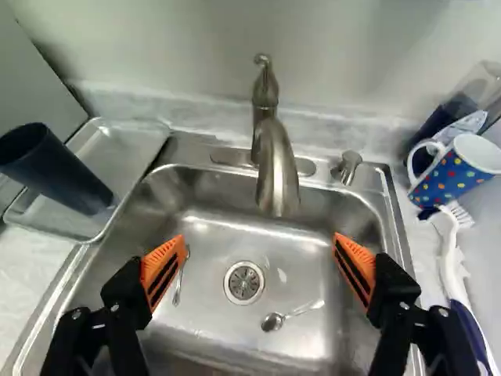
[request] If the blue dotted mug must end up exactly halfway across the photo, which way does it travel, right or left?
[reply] left
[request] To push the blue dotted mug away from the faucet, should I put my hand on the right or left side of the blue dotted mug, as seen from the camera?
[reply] left
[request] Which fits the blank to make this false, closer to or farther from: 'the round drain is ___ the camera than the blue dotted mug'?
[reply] closer to
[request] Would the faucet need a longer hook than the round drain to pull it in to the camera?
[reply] no
